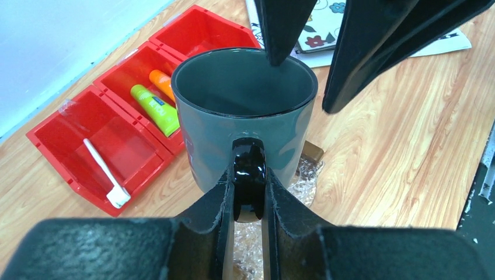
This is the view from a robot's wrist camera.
Input: Is the green tube located on the left relative to the gripper in this image? Write 1 for yes and 0 for no.
Output: 1
Input: Would the hand remain short of the green tube following a 50 cm forward move along its axis? Write 1 for yes and 0 for no.
Output: 0
Input: Tool tip moves 17 cm along its heading. Still short of the dark mug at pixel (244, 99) afterwards? Write 1 for yes and 0 for no.
Output: 0
Input: Gripper aimed at the dark mug, within 2.5 cm? Write 1 for yes and 0 for no.
Output: 1
